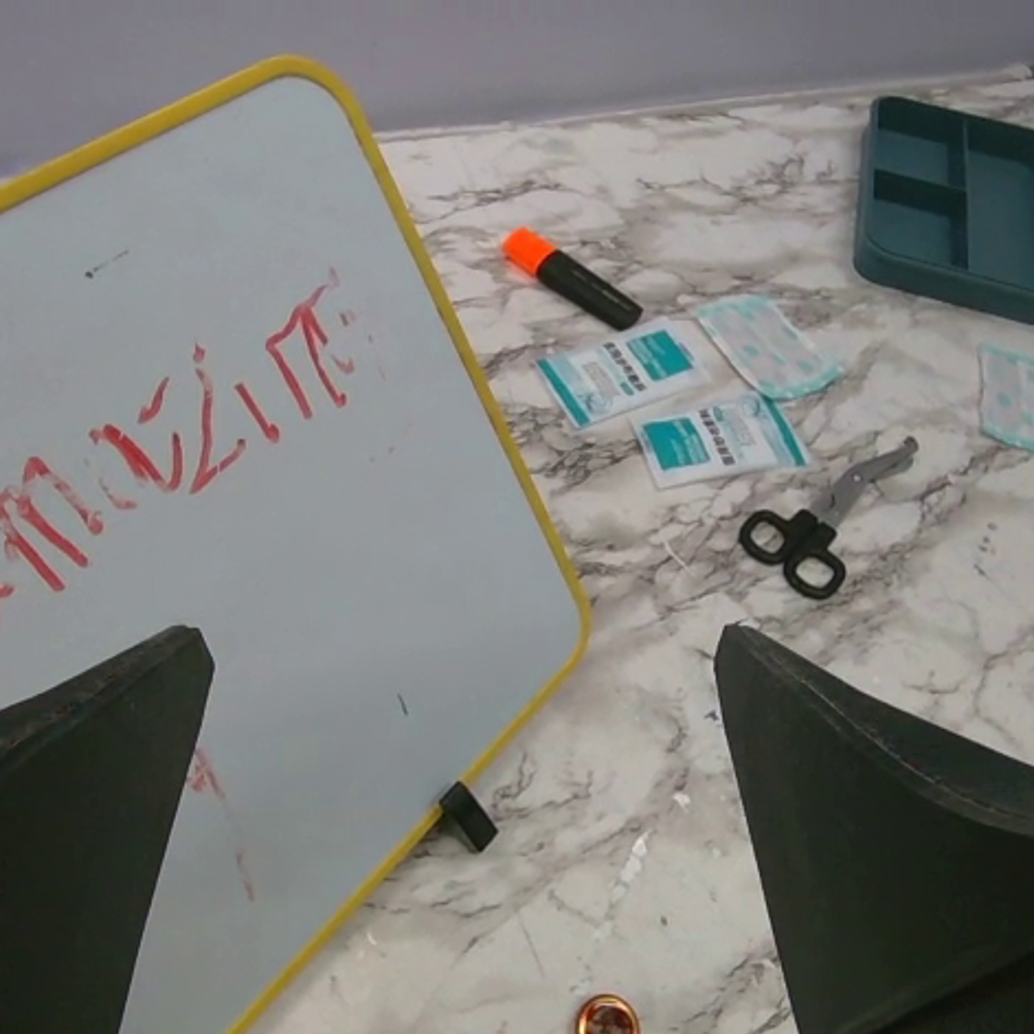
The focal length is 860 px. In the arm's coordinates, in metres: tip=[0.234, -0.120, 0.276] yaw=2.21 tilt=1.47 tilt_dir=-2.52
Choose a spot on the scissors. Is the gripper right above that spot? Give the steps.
Scissors: pixel (793, 543)
Going straight down, the gripper lands at: (433, 925)
Gap right in the image ≈ 0.194 m
Gap up in the image ≈ 0.199 m
Image right, in the arm's axes = (cos(yaw), sin(yaw)) = (cos(2.21), sin(2.21)) = (-0.597, 0.803)
Image up, in the arm's axes = (-sin(yaw), cos(yaw)) = (-0.803, -0.597)
Move = gap right · image right + gap up · image up = 0.194 · (-0.597, 0.803) + 0.199 · (-0.803, -0.597) = (-0.276, 0.037) m
Target = tip + move = (0.234, -0.120) + (-0.276, 0.037) = (-0.042, -0.083) m
Length of the move = √((-0.276)² + 0.037²) = 0.278 m
Lined up (within 0.02 m)? 0.278 ≥ 0.02, so no
